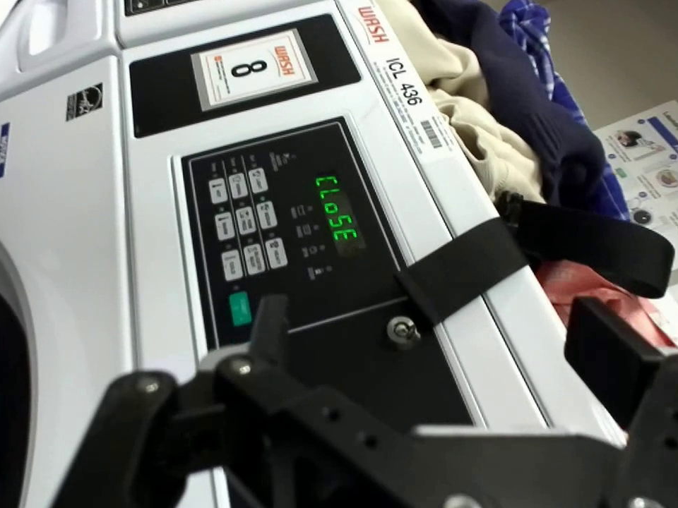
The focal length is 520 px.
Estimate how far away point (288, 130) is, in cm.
42.0
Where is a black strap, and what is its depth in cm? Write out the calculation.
Pixel: (466, 269)
Edges: (445, 244), (479, 295)
Size in the image = √((479 − 445)² + (295 − 244)²) = 61 px
Physical size ≈ 3.9 cm
Depth = focal length × physical size / size in the image = 520 × 3.9 / 61 = 33.2 cm
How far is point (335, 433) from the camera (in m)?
0.087
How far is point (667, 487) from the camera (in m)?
0.073
